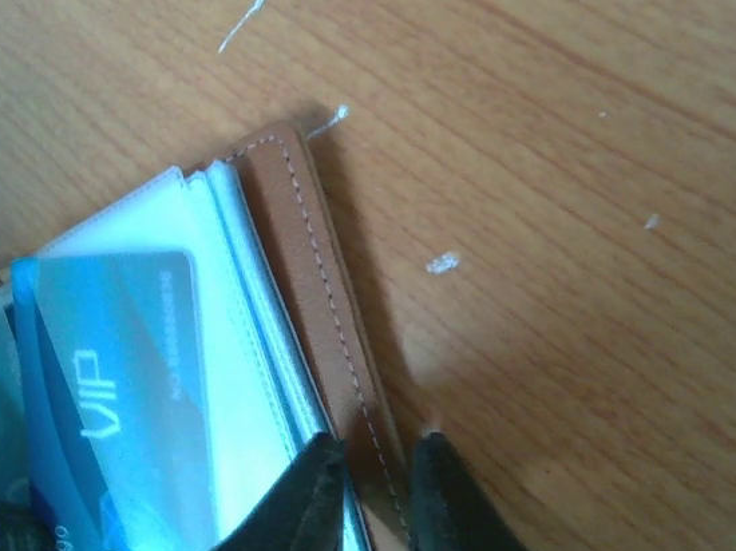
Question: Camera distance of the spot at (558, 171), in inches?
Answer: 3.4 in

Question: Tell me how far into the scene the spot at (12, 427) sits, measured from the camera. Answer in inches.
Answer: 5.2 in

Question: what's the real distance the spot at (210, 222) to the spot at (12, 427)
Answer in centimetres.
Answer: 8.3 cm

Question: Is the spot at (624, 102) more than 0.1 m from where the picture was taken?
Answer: No

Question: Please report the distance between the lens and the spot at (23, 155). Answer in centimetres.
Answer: 14.2 cm

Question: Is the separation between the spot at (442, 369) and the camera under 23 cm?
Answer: Yes

